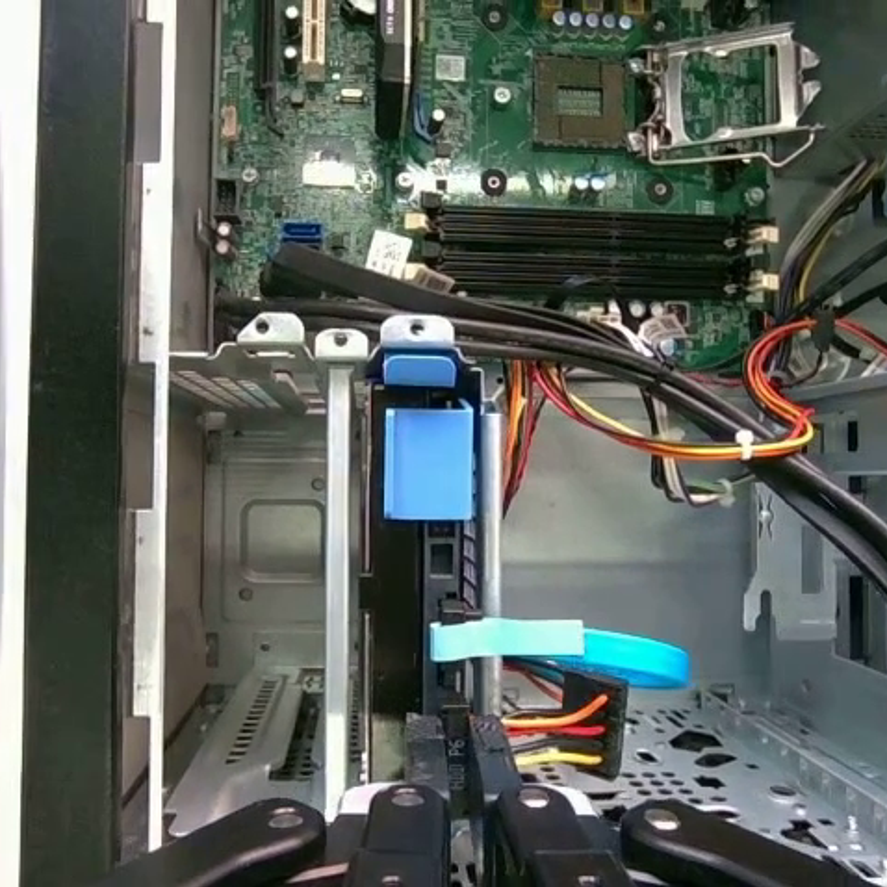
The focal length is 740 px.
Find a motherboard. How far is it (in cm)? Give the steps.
Location: (464, 130)
Edges: (214, 183), (767, 183)
Apparent size = 767 - 214 = 553 px
Physical size ≈ 24.5 cm
Depth = focal length × physical size / apparent size = 740 × 24.5 / 553 = 32.8 cm
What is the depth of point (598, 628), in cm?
33.6
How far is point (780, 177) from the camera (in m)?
0.341
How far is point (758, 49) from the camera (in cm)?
32.0
